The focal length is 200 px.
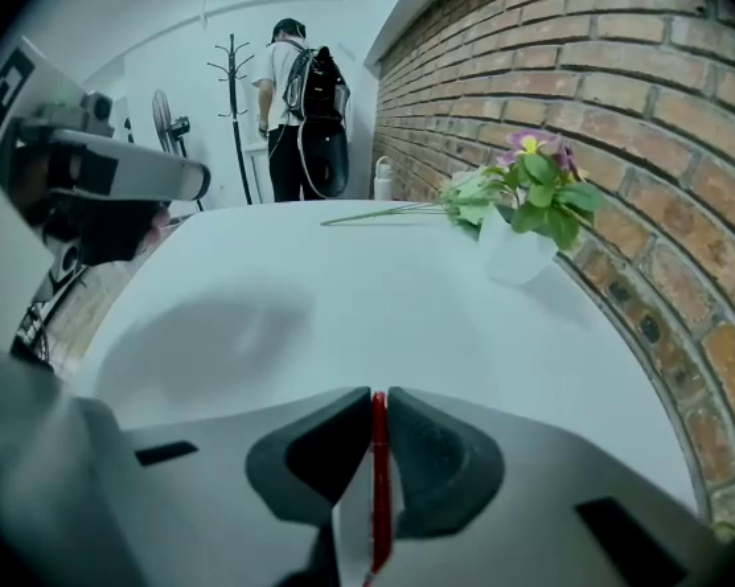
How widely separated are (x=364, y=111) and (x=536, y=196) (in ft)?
6.59

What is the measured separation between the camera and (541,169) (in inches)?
4.06

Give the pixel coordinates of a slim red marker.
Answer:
[380, 481]

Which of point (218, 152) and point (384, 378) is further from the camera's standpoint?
point (218, 152)

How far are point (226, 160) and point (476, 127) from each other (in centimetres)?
217.4

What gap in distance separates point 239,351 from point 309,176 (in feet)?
3.74

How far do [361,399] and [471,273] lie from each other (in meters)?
0.17

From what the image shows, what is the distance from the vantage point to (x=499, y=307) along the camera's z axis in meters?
0.17

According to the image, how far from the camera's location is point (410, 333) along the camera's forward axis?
0.471 ft

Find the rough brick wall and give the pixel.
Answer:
(637, 110)

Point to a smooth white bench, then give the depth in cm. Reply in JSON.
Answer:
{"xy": [344, 283], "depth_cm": 17.9}

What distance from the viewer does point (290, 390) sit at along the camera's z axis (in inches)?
4.36

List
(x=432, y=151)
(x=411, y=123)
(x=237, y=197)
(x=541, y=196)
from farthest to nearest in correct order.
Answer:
(x=237, y=197) > (x=411, y=123) > (x=432, y=151) > (x=541, y=196)

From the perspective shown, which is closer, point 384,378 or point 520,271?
point 384,378

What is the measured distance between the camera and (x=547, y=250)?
138 millimetres

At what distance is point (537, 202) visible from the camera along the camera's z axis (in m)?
0.10

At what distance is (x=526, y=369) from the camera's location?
0.12 m

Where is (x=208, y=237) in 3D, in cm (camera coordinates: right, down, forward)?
(-22.2, -7.6, 23.1)

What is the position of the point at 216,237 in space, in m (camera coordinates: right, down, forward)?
(-0.207, -0.075, 0.231)

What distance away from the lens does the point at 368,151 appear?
1.64 meters
